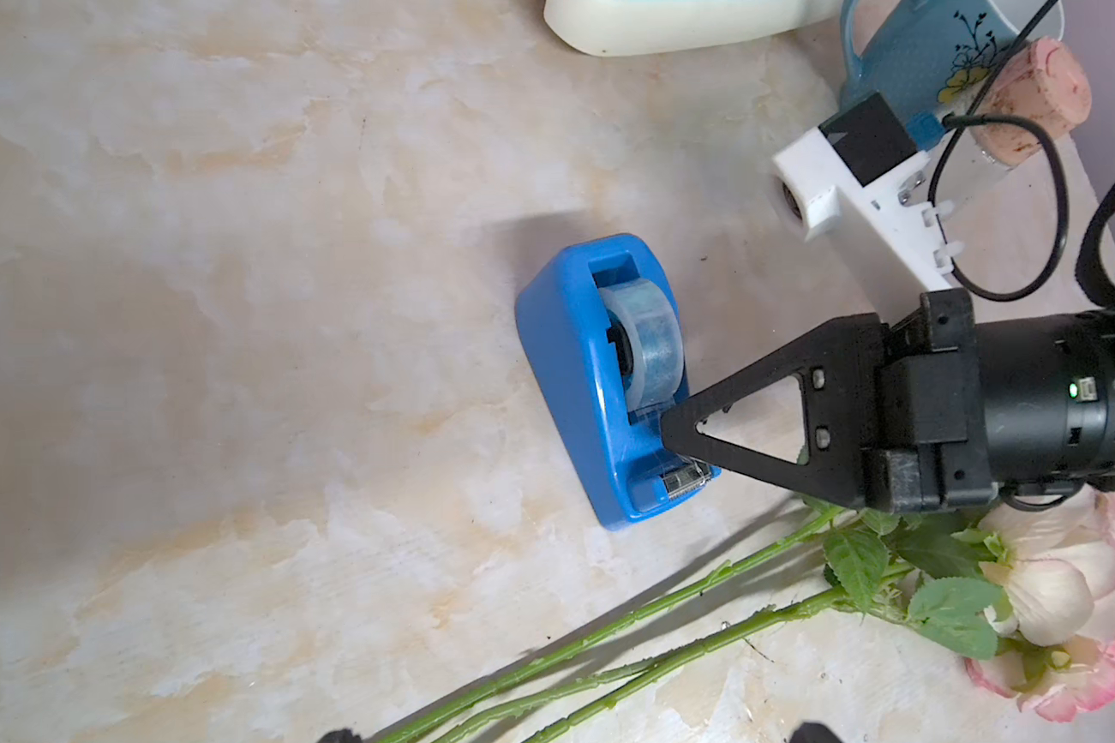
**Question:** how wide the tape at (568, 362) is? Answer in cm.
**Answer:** 6.6 cm wide.

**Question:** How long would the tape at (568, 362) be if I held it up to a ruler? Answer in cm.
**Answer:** Probably 11.0 cm.

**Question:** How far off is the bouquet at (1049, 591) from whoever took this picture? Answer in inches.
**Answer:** About 11.6 in.

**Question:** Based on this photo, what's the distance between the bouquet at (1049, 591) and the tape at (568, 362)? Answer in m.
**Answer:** Somewhere around 0.273 m.

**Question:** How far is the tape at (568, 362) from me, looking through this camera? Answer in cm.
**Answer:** Looks like 24.7 cm.

